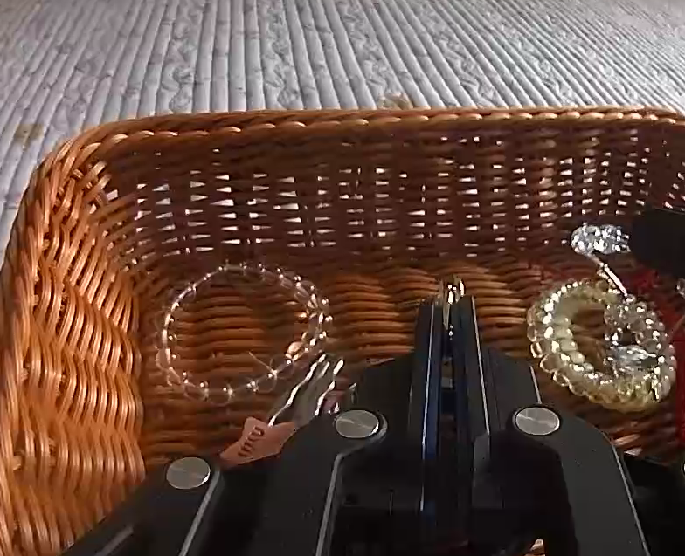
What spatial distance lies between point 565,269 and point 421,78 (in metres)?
0.179

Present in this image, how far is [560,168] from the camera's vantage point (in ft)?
0.674

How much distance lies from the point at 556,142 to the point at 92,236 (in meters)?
0.179

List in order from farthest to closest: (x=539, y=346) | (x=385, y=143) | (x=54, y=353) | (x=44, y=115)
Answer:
(x=44, y=115) > (x=385, y=143) > (x=539, y=346) > (x=54, y=353)

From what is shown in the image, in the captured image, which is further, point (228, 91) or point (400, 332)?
point (228, 91)

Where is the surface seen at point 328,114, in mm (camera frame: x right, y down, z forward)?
(-6, -57, 184)

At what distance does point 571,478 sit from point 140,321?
15.9cm

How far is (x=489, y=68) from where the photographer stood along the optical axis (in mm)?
346

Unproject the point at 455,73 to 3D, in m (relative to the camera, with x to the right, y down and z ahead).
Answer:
(0.074, -0.137, 0.339)

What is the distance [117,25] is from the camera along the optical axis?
0.347 meters

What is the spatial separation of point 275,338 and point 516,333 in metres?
0.084

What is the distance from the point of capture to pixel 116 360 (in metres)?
0.164

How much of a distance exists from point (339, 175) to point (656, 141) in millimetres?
144

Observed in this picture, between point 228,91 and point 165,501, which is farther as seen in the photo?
point 228,91

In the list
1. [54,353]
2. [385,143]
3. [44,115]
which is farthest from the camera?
[44,115]

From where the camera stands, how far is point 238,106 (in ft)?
0.956

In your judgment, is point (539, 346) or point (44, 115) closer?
point (539, 346)

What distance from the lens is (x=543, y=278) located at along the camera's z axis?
20.9 cm

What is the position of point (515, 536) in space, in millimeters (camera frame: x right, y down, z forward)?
(26, 44, 79)

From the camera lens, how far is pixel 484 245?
0.712 ft

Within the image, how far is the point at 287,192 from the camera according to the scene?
0.191 meters

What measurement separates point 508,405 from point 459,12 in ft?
1.362

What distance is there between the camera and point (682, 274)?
5.09 inches
